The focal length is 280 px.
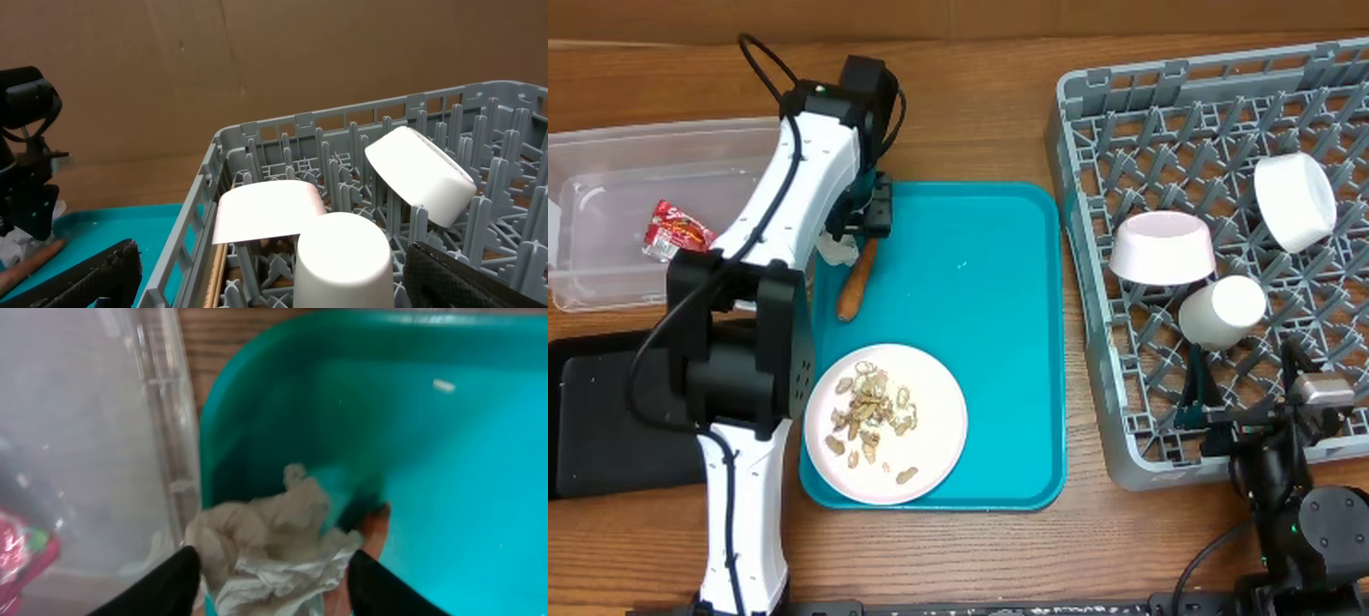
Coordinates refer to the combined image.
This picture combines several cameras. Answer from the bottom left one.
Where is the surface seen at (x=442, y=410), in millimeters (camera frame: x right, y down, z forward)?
(60, -19, 99)

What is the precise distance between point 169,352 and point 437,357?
0.098 meters

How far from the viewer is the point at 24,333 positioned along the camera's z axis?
122 mm

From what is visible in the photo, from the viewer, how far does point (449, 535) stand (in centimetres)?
11.5

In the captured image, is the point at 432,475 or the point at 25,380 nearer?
the point at 432,475

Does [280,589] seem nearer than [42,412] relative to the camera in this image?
Yes

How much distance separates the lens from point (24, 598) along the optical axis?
0.193m

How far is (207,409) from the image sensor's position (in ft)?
0.342

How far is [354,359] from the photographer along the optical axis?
0.097 meters

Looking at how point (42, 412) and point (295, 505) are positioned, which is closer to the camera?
point (295, 505)

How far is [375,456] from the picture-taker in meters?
0.110

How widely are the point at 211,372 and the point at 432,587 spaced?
0.444 ft

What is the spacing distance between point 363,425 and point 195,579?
81 mm

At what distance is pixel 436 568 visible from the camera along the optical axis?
0.121m

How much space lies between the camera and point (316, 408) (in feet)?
0.354

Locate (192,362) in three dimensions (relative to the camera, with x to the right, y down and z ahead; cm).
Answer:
(-3.3, -4.1, 11.2)

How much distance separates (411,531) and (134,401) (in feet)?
0.435

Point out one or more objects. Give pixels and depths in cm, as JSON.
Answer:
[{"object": "small white paper wad", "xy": [273, 541], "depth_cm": 9.2}]
